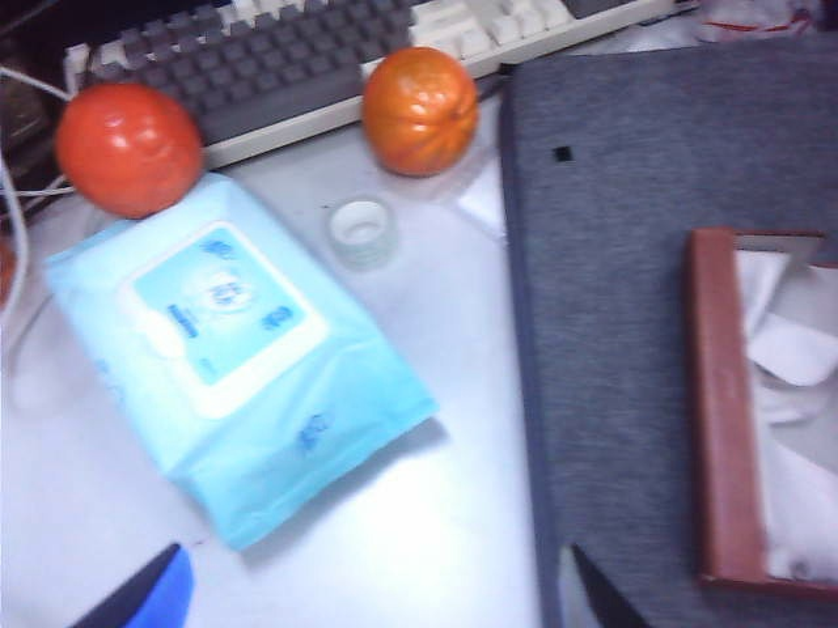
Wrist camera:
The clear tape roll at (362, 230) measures 0.041 m across.
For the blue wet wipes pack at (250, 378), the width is 0.120 m.
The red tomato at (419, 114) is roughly 0.072 m across.
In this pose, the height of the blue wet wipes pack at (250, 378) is 0.045 m.
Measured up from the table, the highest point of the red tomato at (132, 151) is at 0.096 m.
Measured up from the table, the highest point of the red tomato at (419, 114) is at 0.068 m.
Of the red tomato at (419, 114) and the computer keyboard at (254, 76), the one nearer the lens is the red tomato.
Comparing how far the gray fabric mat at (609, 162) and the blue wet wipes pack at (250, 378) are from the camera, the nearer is the blue wet wipes pack.
